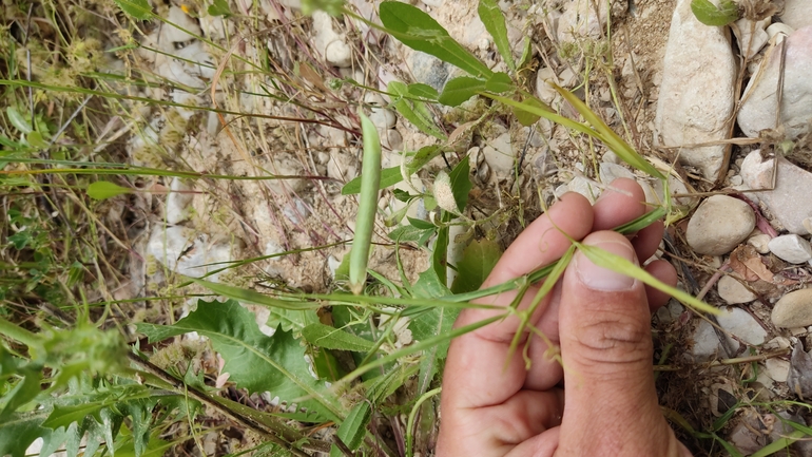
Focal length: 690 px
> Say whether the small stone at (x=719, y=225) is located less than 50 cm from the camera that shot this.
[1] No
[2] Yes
2
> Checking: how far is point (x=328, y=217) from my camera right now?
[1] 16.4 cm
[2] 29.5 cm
2
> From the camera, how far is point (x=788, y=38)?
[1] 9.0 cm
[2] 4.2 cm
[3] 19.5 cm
3
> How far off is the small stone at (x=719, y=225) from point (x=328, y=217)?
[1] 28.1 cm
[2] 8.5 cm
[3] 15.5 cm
3
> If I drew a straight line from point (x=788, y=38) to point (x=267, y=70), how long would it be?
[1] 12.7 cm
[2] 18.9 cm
2
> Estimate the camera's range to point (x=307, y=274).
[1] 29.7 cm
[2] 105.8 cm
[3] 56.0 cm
1
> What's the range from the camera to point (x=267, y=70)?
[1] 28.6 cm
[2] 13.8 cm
1
